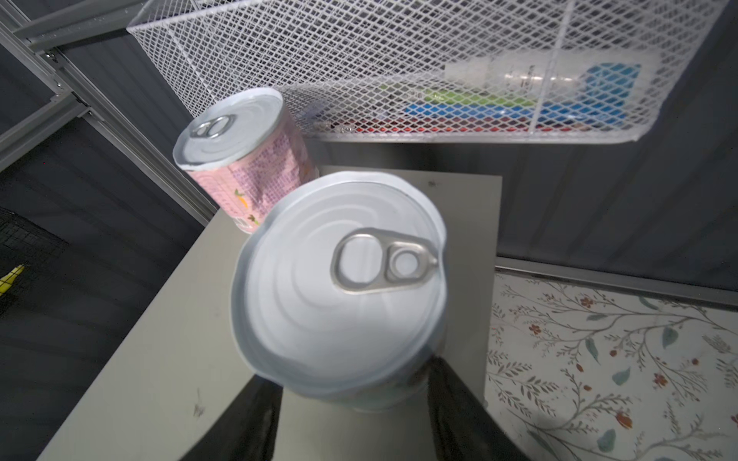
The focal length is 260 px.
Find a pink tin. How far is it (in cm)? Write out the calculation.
Position in the image: (239, 149)
Endpoints: (206, 191), (291, 116)
Span in the image = √((291 − 206)² + (191 − 116)²) = 113 px
Actual span ≈ 6.7 cm
Distance = focal length × actual span ÷ span in the image = 260 × 6.7 ÷ 113 = 15.4 cm
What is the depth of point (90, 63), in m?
0.461
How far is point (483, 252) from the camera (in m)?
0.140
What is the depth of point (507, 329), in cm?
42.3
